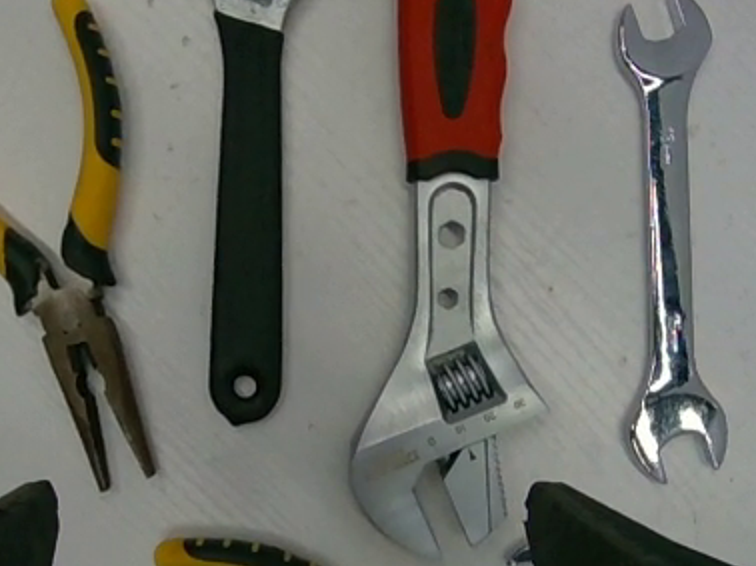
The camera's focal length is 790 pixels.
1. The red-handled wrench located at (453, 195) doesn't move. Which way, right or left, does the silver wrench located at (669, 235) need to travel in the image to reach it?
Left.
2. With the black-handled wrench located at (245, 157) fixed, is moving the gripper to the right what it would take to align them?
No.
